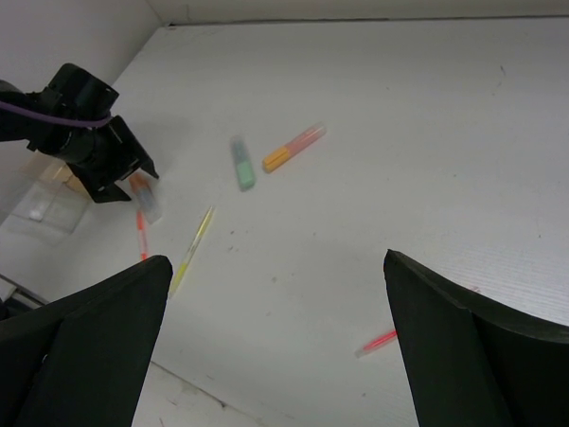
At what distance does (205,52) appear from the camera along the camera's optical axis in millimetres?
843

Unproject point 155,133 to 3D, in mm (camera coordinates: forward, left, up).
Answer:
(750, 258, 159)

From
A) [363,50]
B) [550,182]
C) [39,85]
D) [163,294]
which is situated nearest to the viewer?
[163,294]

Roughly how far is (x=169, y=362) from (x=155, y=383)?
0.031m

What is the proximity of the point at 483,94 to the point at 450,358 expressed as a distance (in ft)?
1.847

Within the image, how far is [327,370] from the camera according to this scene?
1.376ft

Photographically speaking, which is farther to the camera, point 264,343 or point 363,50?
point 363,50

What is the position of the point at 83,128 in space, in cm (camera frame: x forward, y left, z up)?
(50.9, 27.3, 11.6)

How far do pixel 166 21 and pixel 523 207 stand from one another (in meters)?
0.979

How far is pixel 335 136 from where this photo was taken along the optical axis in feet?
1.938

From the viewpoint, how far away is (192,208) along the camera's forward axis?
0.612 metres

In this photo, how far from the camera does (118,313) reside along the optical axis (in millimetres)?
110

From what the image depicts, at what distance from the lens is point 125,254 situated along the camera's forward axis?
24.02 inches

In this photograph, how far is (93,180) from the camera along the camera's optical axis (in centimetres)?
58.4

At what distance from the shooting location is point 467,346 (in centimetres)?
7.4

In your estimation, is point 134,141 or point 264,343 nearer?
point 264,343

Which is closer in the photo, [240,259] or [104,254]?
[240,259]

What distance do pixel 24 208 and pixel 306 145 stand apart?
59.9cm

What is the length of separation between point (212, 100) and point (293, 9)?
27.3cm

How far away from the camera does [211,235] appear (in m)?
0.571

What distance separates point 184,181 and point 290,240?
24.2 centimetres

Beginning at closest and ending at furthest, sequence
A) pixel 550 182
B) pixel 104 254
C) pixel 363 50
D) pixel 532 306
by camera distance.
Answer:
1. pixel 532 306
2. pixel 550 182
3. pixel 104 254
4. pixel 363 50

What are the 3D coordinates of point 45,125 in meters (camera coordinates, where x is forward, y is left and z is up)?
(0.467, 0.299, 0.110)
